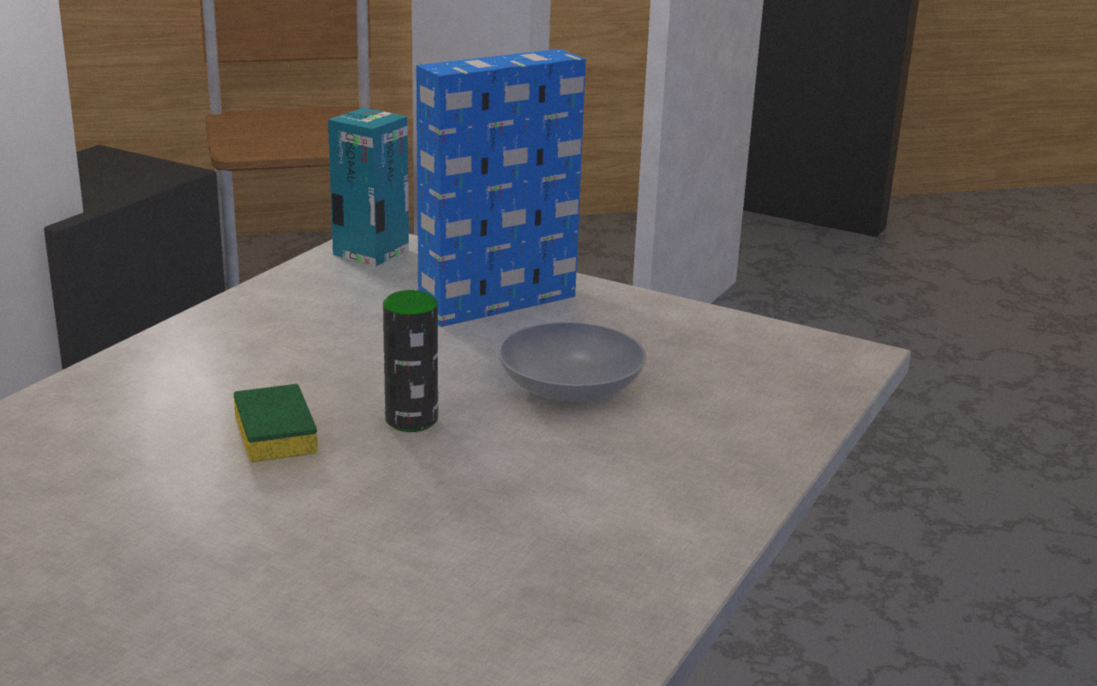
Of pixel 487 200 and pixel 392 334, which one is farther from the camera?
pixel 487 200

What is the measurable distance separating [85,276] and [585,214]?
1816 mm

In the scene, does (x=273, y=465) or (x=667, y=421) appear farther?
(x=667, y=421)

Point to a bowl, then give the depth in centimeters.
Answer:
(572,360), 149.2 centimeters

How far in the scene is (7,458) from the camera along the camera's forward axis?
1.28m

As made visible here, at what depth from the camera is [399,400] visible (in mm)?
1330

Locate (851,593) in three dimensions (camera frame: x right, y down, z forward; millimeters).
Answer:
(545, 451, 2444)

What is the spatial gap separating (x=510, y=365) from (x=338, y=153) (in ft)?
1.42

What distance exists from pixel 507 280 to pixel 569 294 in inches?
3.79

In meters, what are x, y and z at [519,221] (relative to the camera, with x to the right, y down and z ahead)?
(-0.033, -0.141, 1.583)

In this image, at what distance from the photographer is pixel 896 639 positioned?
2326mm

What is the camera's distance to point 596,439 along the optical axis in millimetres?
1347

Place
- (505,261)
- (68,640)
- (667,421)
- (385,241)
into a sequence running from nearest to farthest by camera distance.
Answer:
(68,640), (667,421), (505,261), (385,241)

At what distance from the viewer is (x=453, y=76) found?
1.46 meters

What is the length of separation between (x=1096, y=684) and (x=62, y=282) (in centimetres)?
206.7

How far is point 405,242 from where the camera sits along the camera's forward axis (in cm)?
178.6

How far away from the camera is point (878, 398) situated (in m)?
1.46

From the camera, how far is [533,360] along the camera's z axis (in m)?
1.48
